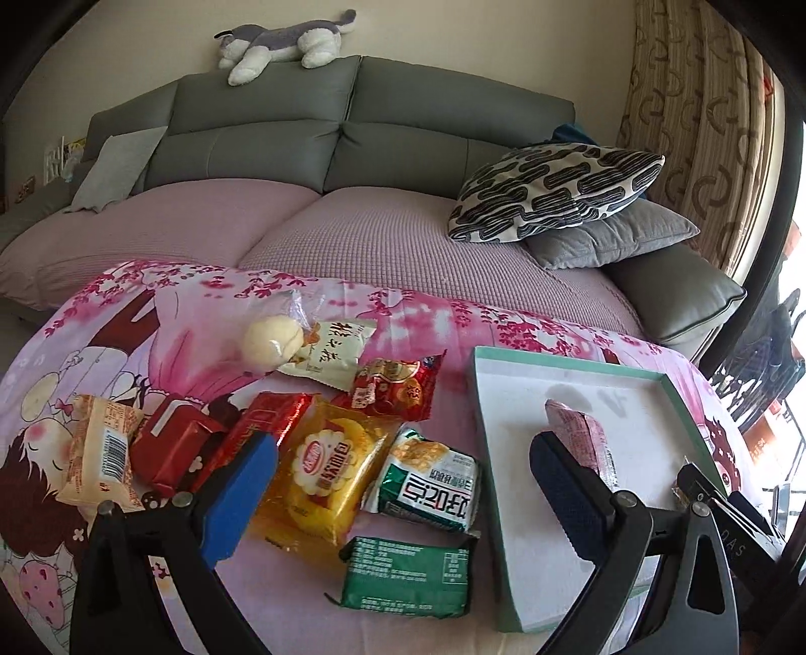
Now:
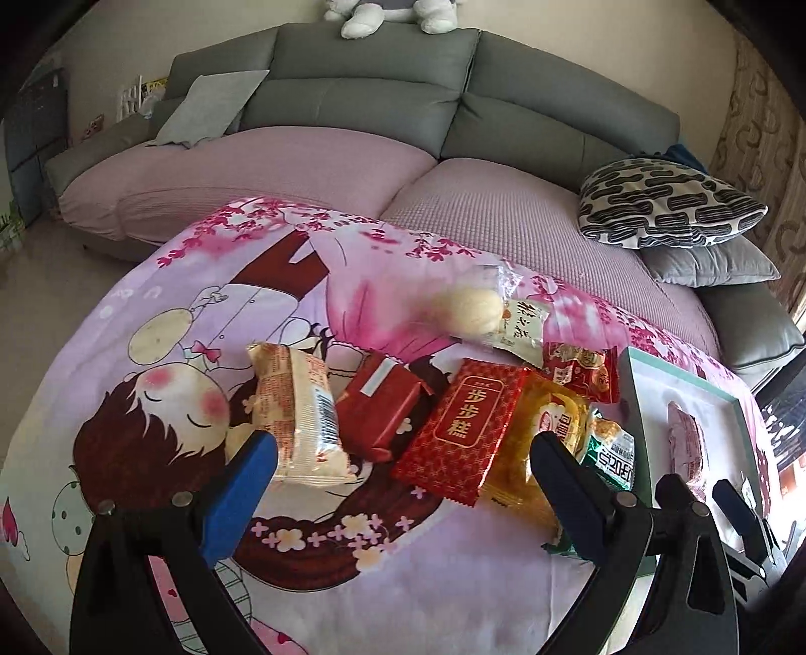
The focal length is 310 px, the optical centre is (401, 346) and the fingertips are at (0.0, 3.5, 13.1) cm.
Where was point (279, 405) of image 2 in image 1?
[79, 444]
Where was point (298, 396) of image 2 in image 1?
[89, 436]
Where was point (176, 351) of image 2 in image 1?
[46, 409]
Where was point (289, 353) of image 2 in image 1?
[93, 402]
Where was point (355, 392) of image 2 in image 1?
[147, 433]
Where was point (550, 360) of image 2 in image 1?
[357, 380]
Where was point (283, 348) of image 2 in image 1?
[93, 398]
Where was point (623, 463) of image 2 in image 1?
[452, 493]
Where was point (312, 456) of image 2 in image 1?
[95, 486]
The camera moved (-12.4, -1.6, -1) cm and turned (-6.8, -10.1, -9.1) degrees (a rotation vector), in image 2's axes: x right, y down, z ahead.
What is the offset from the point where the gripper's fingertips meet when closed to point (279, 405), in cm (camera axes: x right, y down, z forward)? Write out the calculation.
Match in image 1: (79, 444)
Lens distortion: too large to triangulate
Estimated depth ~ 15.9 cm
Right of the camera ~ -6.7 cm
Down from the camera ~ 3.2 cm
From the fingertips = (right, down, depth) - fingertips = (-6.7, 3.2, 15.9) - (0.0, 3.5, 13.1) = (-6.7, -0.3, 2.8) cm
Between the fingers? no
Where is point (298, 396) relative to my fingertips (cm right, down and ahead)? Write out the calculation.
Match in image 1: (89, 436)
Lens distortion: too large to triangulate
Estimated depth ~ 15.9 cm
Right of the camera ~ -5.5 cm
Down from the camera ~ 2.7 cm
From the fingertips = (right, down, depth) - fingertips = (-5.5, 2.7, 15.9) - (0.0, 3.5, 13.1) = (-5.5, -0.8, 2.8) cm
Between the fingers? no
